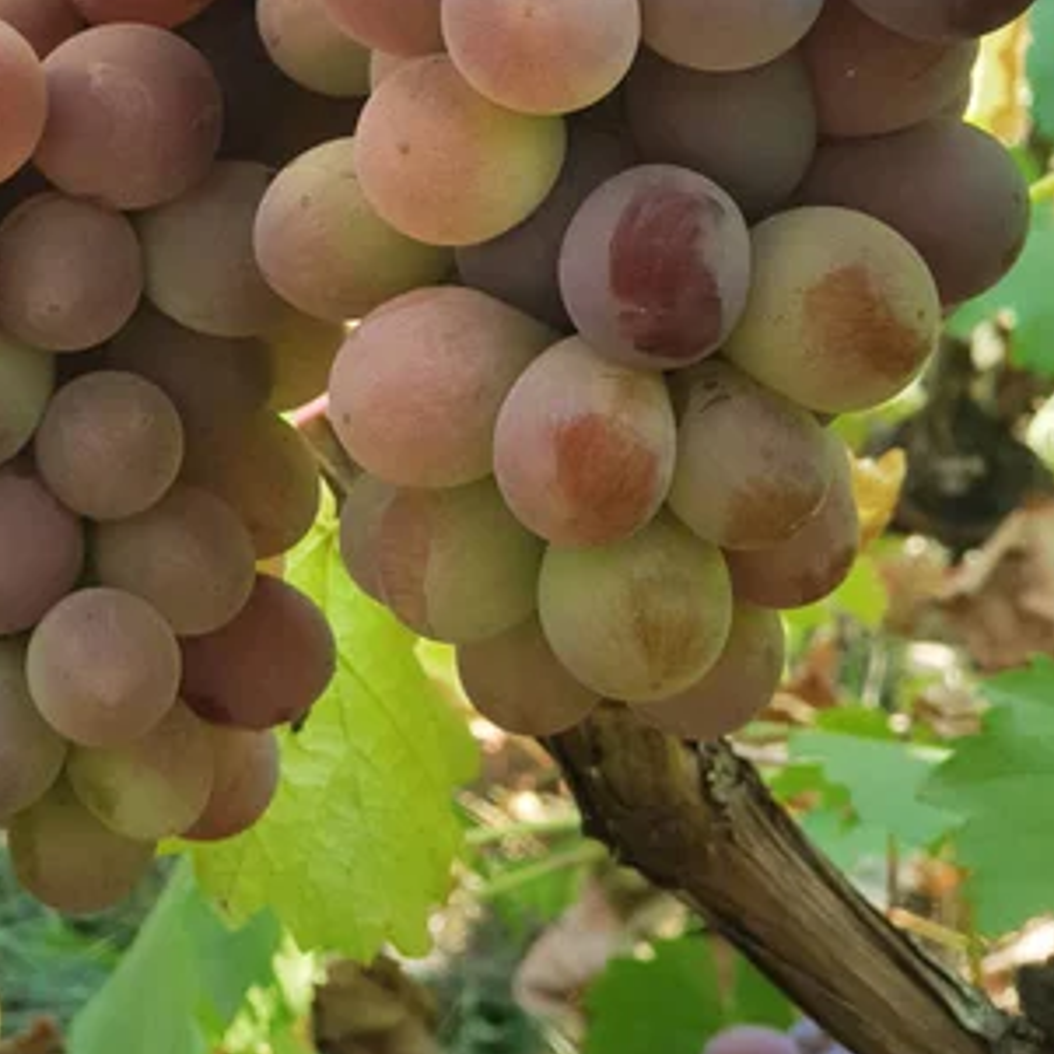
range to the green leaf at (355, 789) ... 51.5 centimetres
